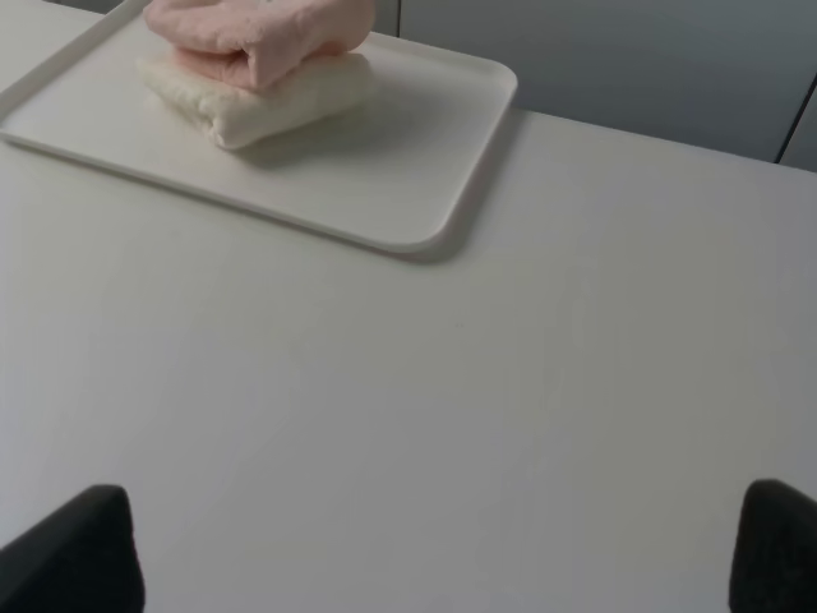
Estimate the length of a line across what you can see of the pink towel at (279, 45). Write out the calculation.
Actual span ≈ 14.1 cm
Endpoints: (174, 45), (358, 45)
Span in pixels = 358 − 174 = 184 px
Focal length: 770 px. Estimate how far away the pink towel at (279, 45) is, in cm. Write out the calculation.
Depth = focal length × actual span ÷ span in pixels = 770 × 14.1 ÷ 184 = 59.0 cm
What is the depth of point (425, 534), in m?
0.392
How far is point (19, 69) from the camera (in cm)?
65.9
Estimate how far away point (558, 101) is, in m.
0.809
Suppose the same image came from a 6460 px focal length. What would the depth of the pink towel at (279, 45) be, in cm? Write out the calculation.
Depth = focal length × actual span ÷ span in pixels = 6460 × 14.1 ÷ 184 = 495.0 cm
